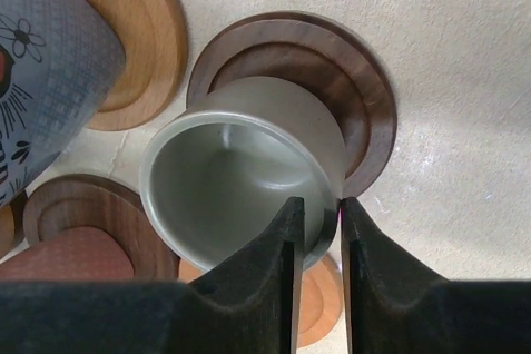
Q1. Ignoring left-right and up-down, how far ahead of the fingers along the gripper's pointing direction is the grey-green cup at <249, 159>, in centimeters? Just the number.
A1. 3.2

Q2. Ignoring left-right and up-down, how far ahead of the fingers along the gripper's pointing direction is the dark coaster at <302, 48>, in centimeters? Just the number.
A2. 5.6

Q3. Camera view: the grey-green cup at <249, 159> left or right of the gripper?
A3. left

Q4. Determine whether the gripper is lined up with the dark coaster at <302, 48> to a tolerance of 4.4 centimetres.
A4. Yes.

